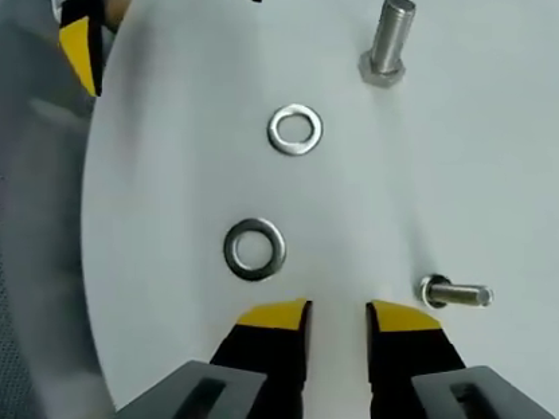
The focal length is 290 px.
**Question:** Camera distance of the point at (429,87)?
**Answer:** I'd say 6.8 inches.

**Question:** Which is the far one, the point at (488,19) or the point at (312,404)?
**Answer:** The point at (488,19) is farther.

**Question:** Is the camera more than 10 inches away from the point at (337,53)?
**Answer:** No

**Question:** Looking at this photo, what's the depth of the point at (117,341)?
**Answer:** The depth is 6.3 inches.

**Question:** Range to the point at (155,302)?
**Answer:** Somewhere near 6.4 inches.

**Question:** Give me the range from the camera to the point at (215,313).
**Answer:** I'd say 6.2 inches.

**Question:** How far is the point at (117,341) away from the point at (337,53)?
**Answer:** 10.3 inches

